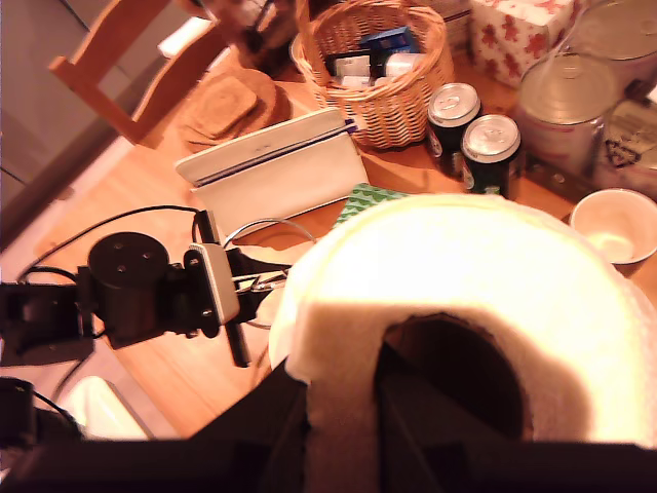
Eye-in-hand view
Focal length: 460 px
**What's the camera's distance to the spot at (45, 156)?
A. 118.4 centimetres
B. 65.6 centimetres
C. 214.0 centimetres
D. 386.7 centimetres**
C

**What's the camera's distance to the spot at (582, 408)?
A. 10.8 centimetres
B. 6.6 centimetres**
A

**What's the camera's distance to the spot at (622, 256)?
A. 72.2 centimetres
B. 146.2 centimetres
C. 50.8 centimetres
D. 102.7 centimetres**
C

**What's the camera's distance to the spot at (642, 60)?
A. 73.3 centimetres
B. 48.5 centimetres
C. 110.7 centimetres**
B

**What's the camera's distance to the spot at (226, 204)?
A. 120.4 centimetres
B. 63.8 centimetres**
B

